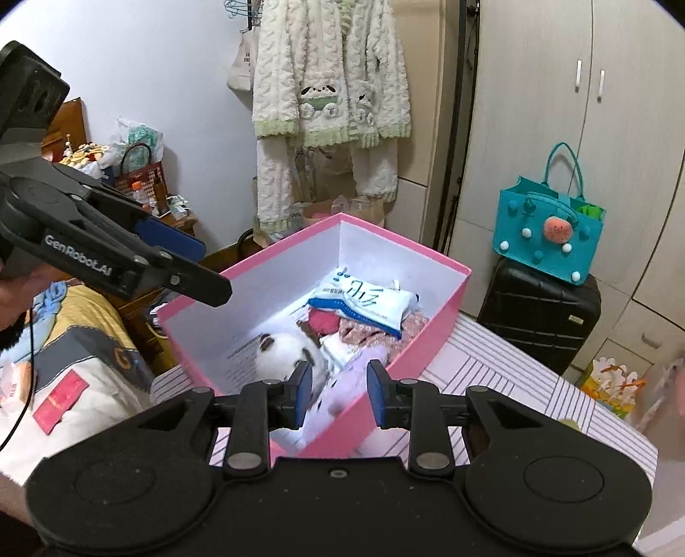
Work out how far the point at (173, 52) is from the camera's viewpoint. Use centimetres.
89.5
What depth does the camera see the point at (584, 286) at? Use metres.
0.723
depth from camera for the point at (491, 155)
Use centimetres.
85.1
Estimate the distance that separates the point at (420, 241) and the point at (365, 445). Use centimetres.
117.4
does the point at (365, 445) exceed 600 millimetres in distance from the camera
No
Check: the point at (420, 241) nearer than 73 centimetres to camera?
No
